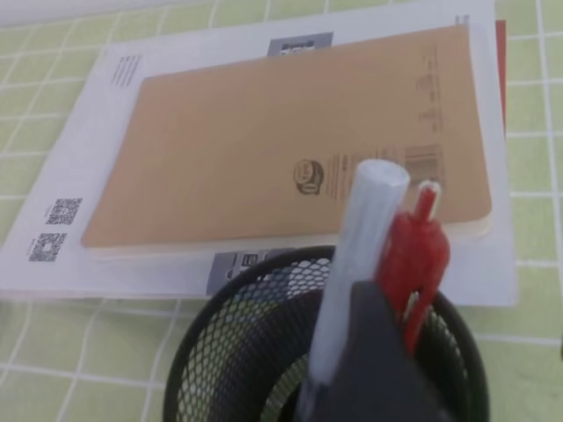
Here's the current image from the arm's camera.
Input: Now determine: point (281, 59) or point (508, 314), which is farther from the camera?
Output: point (281, 59)
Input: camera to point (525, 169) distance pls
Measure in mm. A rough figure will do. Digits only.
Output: 294
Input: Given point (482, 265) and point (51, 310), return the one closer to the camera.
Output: point (482, 265)
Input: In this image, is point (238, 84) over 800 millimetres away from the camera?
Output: Nope.
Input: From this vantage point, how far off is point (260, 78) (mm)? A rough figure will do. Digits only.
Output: 343
